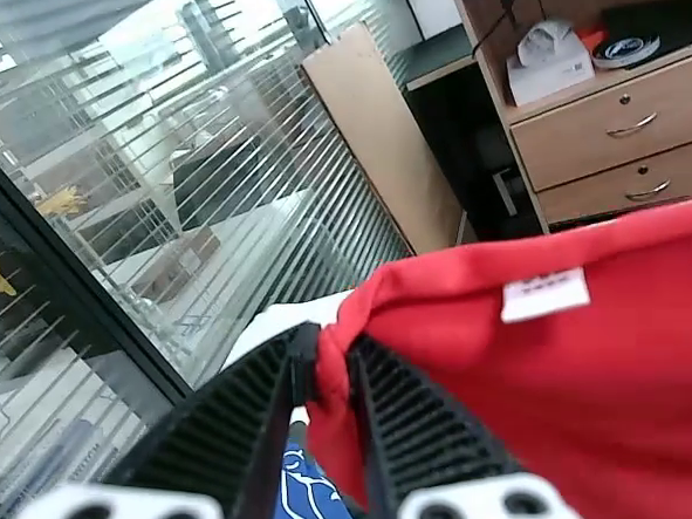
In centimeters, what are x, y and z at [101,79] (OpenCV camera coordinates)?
(-35.6, -26.3, 77.1)

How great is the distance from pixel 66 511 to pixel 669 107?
145.8cm

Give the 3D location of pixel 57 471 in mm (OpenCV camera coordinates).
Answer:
(-321, 236, 599)

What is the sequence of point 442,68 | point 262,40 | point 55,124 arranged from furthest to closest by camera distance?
point 442,68 > point 262,40 > point 55,124

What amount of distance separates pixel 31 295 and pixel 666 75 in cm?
131.1

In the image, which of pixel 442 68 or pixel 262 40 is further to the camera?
pixel 442 68

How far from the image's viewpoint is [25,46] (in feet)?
2.236

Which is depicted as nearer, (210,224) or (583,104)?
(210,224)

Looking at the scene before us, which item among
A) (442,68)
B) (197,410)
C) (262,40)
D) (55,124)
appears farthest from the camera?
(442,68)

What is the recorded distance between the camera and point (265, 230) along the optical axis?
1012 millimetres

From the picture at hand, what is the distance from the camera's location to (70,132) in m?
0.710

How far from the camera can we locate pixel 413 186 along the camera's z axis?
153.2 cm

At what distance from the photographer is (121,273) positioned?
0.722m

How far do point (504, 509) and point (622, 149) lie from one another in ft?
4.756

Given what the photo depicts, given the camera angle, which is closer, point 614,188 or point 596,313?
point 596,313

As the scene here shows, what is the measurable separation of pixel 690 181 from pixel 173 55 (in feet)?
4.036

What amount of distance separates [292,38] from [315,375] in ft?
4.133

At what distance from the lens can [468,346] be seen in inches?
5.07

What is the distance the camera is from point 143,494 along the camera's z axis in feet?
0.240

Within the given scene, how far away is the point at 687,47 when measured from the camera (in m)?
1.153

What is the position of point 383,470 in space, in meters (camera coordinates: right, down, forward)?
(0.006, 0.033, 0.084)

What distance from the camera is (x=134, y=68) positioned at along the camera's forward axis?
0.830 m

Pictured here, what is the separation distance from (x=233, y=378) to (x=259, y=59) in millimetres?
1122
